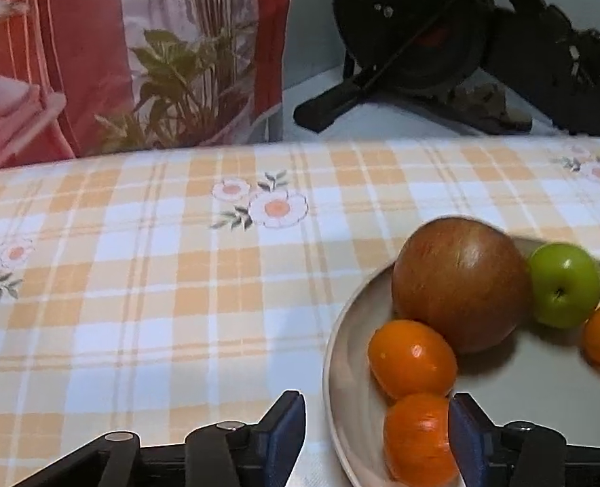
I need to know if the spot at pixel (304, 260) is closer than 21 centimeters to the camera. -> nope
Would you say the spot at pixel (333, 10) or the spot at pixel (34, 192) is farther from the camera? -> It would be the spot at pixel (333, 10).
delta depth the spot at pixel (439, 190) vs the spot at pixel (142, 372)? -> By about 10.5 centimeters.
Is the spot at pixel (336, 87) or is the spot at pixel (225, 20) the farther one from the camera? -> The spot at pixel (336, 87) lies farther out.
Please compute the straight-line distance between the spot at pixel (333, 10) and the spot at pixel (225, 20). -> Best guess: 69.7 centimeters.
